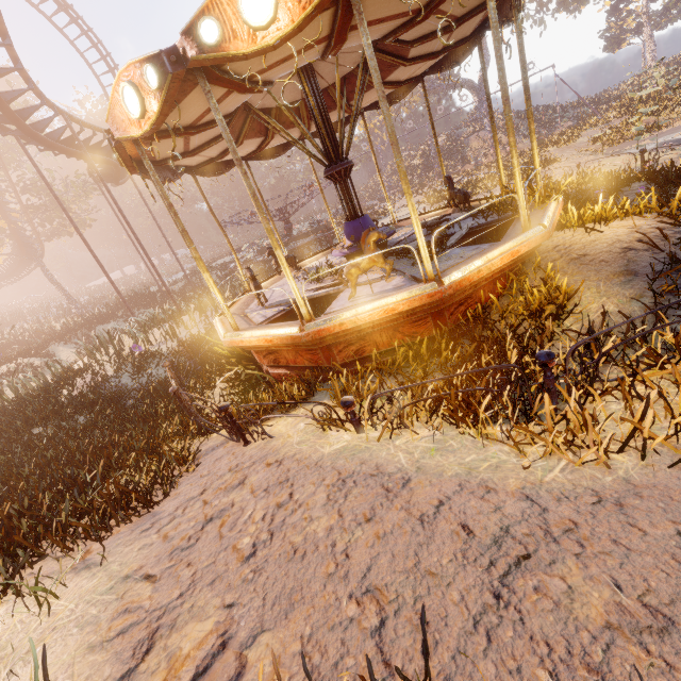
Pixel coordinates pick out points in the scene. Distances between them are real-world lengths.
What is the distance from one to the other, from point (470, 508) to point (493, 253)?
3723mm

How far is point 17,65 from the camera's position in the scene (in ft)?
36.8

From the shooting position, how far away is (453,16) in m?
5.52

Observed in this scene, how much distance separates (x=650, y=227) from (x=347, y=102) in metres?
7.15

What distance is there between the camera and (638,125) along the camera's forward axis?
492 inches

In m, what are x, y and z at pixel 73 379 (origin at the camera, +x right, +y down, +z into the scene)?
(-8.39, 1.22, 10.72)

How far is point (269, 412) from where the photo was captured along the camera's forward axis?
578 cm

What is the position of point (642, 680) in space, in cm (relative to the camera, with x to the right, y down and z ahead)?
(103, 116, 116)

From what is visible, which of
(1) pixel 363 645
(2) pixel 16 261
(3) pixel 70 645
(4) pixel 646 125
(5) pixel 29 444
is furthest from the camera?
(2) pixel 16 261

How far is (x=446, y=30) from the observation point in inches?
229

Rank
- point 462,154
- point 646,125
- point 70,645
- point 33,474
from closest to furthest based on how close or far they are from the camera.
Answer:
point 70,645, point 33,474, point 646,125, point 462,154

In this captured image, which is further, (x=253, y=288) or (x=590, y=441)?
(x=253, y=288)

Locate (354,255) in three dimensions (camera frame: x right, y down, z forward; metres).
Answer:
(0.33, -1.95, 7.86)

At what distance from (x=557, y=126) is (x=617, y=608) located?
2100 inches

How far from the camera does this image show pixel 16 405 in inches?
406

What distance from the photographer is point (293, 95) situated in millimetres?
7852

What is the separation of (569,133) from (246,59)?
30044 millimetres

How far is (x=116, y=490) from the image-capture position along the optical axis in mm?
3600

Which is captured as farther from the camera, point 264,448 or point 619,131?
point 619,131

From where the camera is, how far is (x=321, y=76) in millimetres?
7578

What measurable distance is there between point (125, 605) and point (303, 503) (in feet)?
4.79

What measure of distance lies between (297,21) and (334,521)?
15.5 ft
